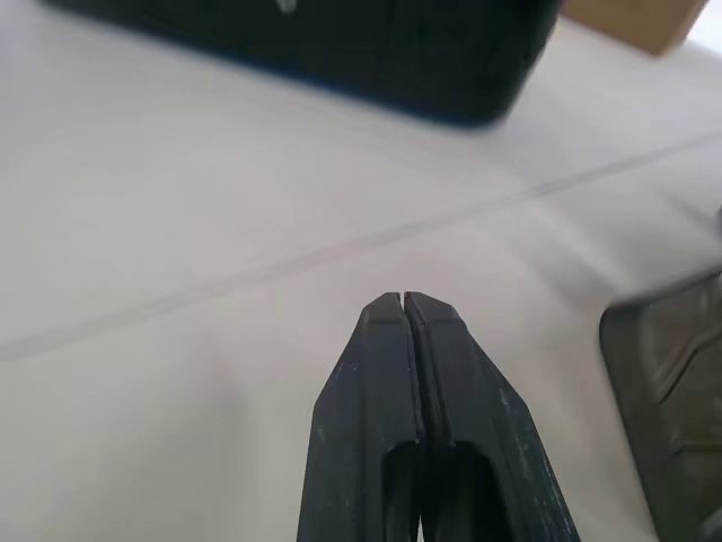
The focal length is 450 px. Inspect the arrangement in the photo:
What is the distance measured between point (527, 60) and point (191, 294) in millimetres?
260

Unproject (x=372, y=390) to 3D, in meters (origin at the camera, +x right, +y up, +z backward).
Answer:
(0.002, -0.017, -0.064)

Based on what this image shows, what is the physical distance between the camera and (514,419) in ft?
0.20

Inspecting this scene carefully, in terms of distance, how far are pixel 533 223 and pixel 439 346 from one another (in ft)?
0.68

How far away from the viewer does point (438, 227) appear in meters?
0.24

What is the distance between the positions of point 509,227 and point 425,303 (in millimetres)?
182

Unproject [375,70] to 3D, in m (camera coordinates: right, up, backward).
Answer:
(0.009, 0.133, -0.291)

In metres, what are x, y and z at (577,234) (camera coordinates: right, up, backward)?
(0.124, 0.022, -0.254)

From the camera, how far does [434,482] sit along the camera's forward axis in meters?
0.06

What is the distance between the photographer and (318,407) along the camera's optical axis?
2.60 inches

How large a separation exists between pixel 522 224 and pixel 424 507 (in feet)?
0.71

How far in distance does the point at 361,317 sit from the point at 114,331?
117mm

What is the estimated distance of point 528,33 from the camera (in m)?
0.28

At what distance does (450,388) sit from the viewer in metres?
0.06

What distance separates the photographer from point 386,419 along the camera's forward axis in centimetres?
6.0

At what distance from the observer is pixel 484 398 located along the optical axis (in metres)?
0.06

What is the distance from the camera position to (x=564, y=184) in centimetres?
29.6

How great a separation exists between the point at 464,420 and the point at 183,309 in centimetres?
13.7
